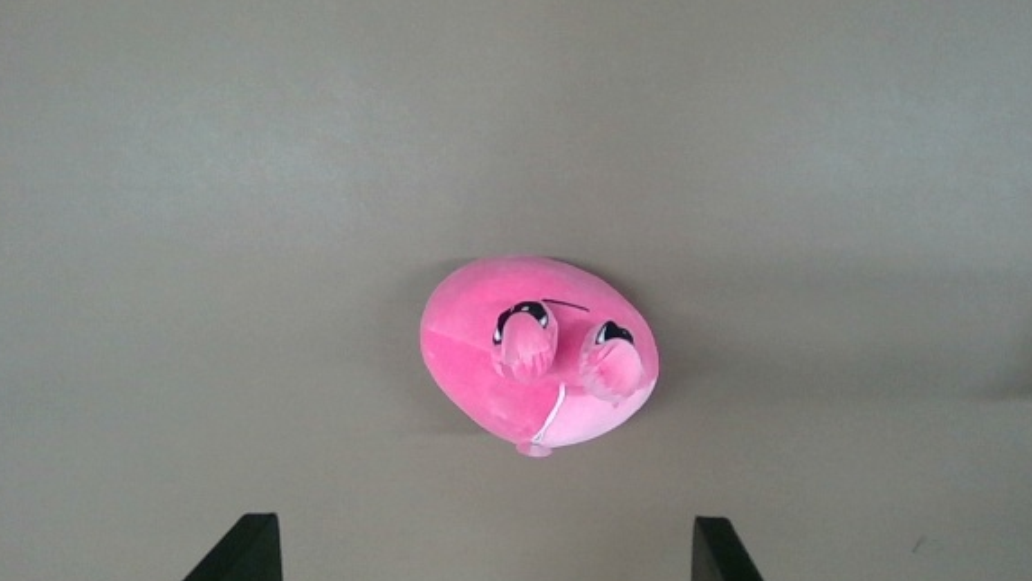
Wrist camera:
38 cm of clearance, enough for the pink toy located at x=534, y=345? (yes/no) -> Yes.
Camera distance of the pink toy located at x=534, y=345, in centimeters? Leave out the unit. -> 46.3
